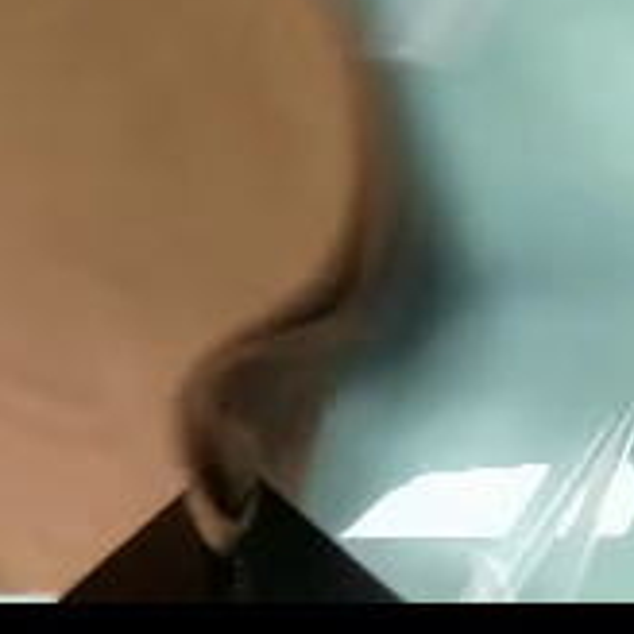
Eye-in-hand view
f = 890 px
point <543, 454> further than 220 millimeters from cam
no

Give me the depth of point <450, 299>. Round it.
Close to 16 centimeters.

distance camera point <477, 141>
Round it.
Depth: 14 centimeters.

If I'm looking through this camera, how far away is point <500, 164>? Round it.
Point <500, 164> sits about 14 centimeters away.

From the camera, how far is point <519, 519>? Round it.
18 centimeters.

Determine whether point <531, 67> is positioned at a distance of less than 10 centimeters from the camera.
no

